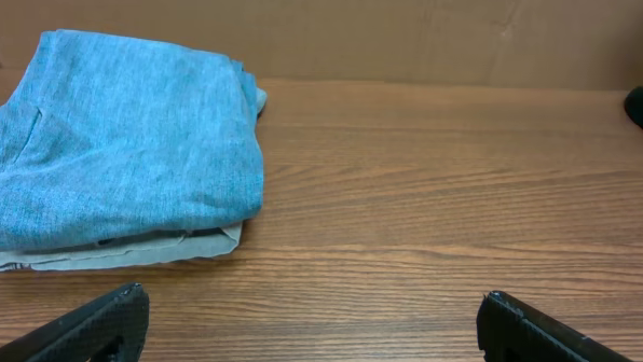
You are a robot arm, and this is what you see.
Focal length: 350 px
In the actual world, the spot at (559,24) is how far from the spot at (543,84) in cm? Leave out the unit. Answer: 10.6
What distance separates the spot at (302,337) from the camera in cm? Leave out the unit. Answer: 24.4
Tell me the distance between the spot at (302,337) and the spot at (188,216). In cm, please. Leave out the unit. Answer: 11.5
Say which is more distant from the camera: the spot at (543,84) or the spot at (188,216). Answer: spot at (543,84)
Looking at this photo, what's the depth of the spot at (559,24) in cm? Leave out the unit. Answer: 58.6
